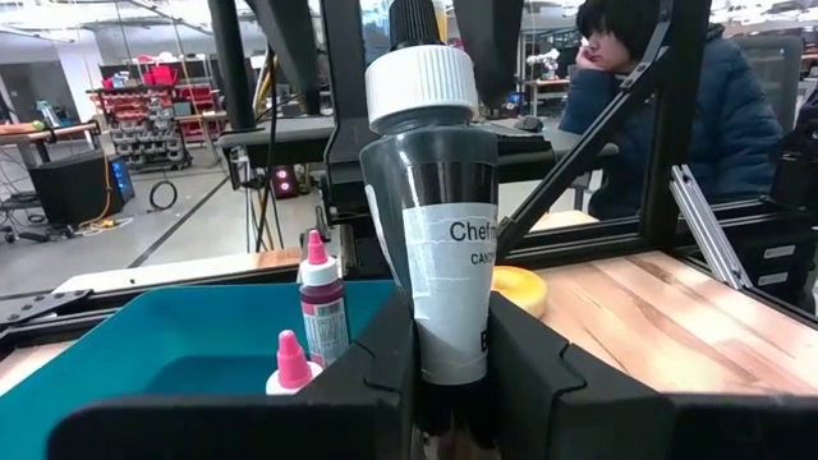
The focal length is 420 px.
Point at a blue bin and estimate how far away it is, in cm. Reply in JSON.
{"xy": [188, 343], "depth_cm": 37.7}
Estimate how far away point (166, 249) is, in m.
2.94
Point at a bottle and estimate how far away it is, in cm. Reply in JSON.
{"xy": [322, 291], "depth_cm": 31.1}
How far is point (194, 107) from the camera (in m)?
4.77
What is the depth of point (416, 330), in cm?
8.7
